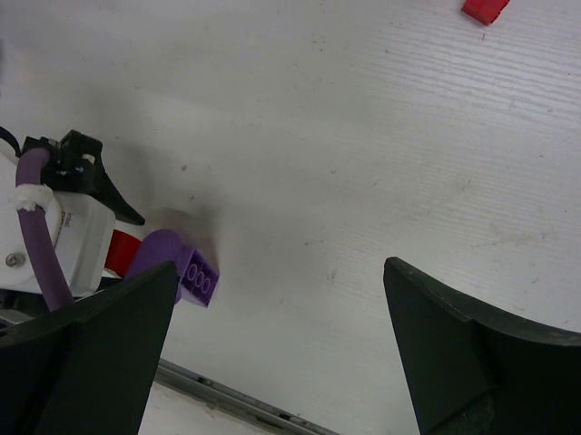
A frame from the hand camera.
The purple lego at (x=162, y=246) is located 184mm from the end effector's fingertips.
